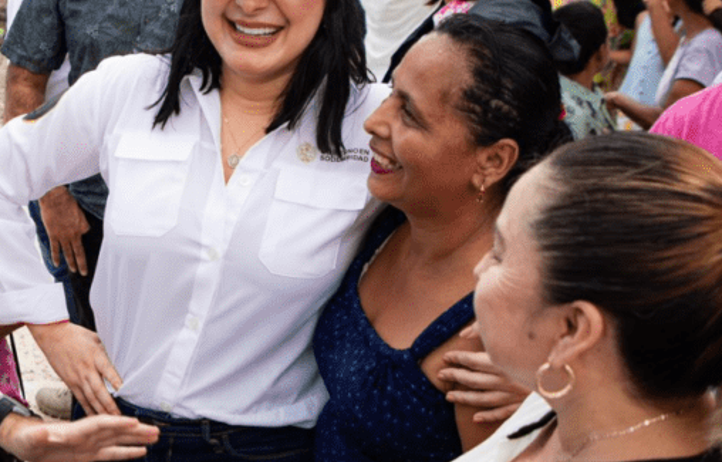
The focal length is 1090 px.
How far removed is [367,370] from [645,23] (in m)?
3.70

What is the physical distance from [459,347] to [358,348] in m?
0.20

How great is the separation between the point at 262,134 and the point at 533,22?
2080 millimetres

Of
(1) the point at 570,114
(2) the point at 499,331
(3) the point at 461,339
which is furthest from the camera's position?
(1) the point at 570,114

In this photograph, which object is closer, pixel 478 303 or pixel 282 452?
pixel 478 303

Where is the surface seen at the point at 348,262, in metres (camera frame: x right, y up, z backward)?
(-0.03, -0.07, -2.28)

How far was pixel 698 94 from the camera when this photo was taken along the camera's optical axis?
3321 mm

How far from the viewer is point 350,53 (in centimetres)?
235

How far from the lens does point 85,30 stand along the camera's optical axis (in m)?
3.60

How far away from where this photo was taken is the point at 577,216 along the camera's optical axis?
1562 mm

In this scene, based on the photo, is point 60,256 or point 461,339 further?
point 60,256

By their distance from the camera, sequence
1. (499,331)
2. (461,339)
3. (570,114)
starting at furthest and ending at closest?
1. (570,114)
2. (461,339)
3. (499,331)

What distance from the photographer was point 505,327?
5.40ft

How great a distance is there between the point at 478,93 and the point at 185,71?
0.62 m

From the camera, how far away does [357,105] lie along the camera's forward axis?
235 cm

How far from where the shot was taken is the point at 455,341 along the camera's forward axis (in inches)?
81.9

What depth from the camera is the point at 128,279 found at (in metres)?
2.22

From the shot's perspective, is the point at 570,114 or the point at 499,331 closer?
the point at 499,331

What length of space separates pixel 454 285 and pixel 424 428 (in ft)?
0.92

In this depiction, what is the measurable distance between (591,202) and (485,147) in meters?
0.61

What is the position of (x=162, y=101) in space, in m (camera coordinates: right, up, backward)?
(-0.42, 0.27, -2.27)

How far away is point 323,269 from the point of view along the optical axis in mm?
2207

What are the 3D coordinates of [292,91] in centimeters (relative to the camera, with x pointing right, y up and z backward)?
(-15, 29, -228)
